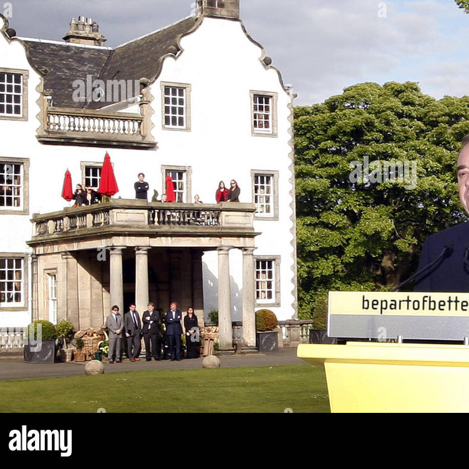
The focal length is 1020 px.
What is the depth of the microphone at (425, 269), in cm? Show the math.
Edges: (397, 291), (451, 248)
Actual size parallel to the image plane ~ 32.7 cm
Apparent size = sqrt((451 - 397)**2 + (291 - 248)**2) = 69 px
Depth = focal length * actual size / apparent size = 1020 * 32.7 / 69 = 483.4 cm
